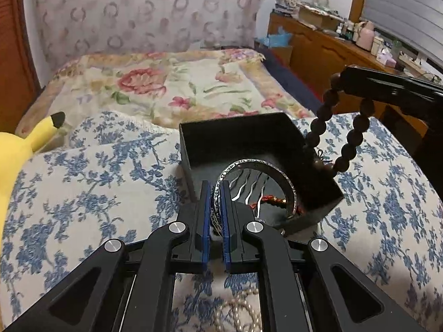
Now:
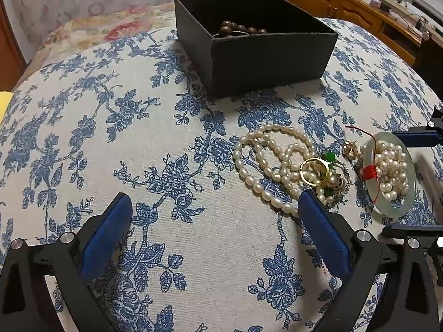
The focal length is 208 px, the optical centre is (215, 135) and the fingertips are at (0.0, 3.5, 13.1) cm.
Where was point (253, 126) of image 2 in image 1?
[236, 288]
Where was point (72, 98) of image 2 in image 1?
[76, 218]
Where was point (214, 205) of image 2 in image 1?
out of view
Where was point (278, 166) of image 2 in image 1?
[249, 324]
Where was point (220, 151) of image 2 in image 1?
[205, 309]
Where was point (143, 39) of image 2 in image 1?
[146, 153]
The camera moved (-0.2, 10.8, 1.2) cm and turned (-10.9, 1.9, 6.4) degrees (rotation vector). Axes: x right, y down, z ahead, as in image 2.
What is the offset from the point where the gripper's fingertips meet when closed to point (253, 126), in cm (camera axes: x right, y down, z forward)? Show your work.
Same point in image 1: (236, 288)
Lens distortion: too large to triangulate
Depth by eye: about 15.5 cm
Right of the camera = (x - centre x) * depth / focal length = (253 - 215) * 15.5 / 208 = 2.8 cm
Down from the camera = (y - centre y) * depth / focal length = (126 - 135) * 15.5 / 208 = -0.7 cm
Offset = (right, down, depth) - fingertips = (2.8, -0.7, 15.5) - (0.0, 3.5, 13.1) = (2.8, -4.2, 2.4) cm
Between the fingers? no
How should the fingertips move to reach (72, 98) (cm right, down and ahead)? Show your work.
Same point in image 1: (76, 218)
Lens distortion: too large to triangulate
Depth by eye: about 17.0 cm
Right of the camera: about -14.3 cm
Down from the camera: about -3.6 cm
Offset = (right, down, depth) - fingertips = (-14.3, -3.6, 17.0) - (0.0, 3.5, 13.1) = (-14.3, -7.1, 3.9) cm
Between the fingers? no
